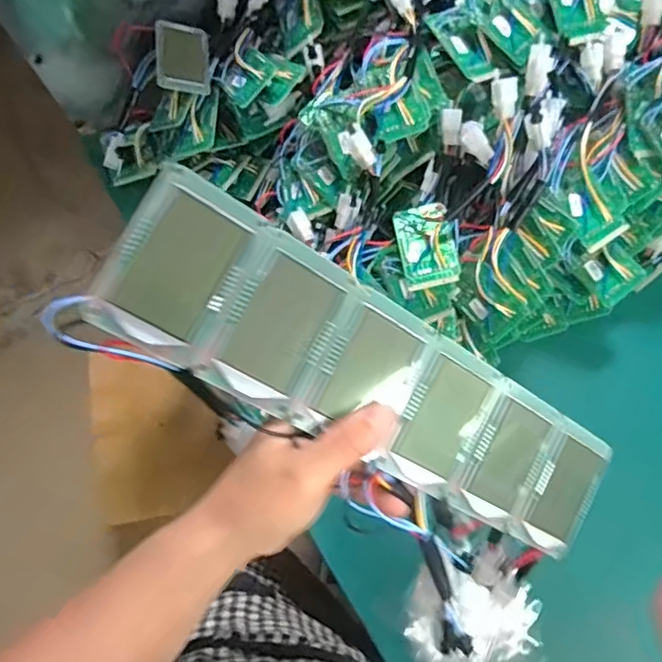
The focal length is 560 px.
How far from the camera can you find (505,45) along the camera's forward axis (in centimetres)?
51.3

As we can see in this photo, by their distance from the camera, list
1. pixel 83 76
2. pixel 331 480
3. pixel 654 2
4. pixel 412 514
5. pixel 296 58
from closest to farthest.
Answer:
pixel 331 480 → pixel 412 514 → pixel 654 2 → pixel 296 58 → pixel 83 76

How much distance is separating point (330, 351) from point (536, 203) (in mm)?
320

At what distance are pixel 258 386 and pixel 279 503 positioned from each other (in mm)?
53

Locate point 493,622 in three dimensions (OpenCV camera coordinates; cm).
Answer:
(14.1, 25.2, 46.3)

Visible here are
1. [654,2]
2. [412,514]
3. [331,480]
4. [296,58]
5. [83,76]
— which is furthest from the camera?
[83,76]

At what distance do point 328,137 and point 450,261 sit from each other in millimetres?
162

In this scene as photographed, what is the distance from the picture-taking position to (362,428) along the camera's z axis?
259 millimetres

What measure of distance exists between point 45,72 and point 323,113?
0.955 ft

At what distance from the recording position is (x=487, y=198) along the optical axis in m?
0.529

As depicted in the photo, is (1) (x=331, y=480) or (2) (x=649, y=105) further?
(2) (x=649, y=105)

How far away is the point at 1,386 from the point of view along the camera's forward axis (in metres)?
1.435

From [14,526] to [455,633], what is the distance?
4.766 ft

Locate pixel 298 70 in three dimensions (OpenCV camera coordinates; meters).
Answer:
(-0.029, -0.249, 0.564)

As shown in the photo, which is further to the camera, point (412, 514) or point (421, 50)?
point (421, 50)

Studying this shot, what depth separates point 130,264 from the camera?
24.1 centimetres

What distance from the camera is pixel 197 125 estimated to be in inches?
23.14

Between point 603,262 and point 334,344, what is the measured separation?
0.369 m

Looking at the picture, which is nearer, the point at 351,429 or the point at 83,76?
the point at 351,429

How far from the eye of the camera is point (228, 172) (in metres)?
0.612

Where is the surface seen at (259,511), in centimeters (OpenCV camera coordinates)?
(-3.2, 8.2, 25.4)

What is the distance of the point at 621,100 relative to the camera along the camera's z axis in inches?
19.95

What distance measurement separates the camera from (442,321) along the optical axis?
1.748 ft
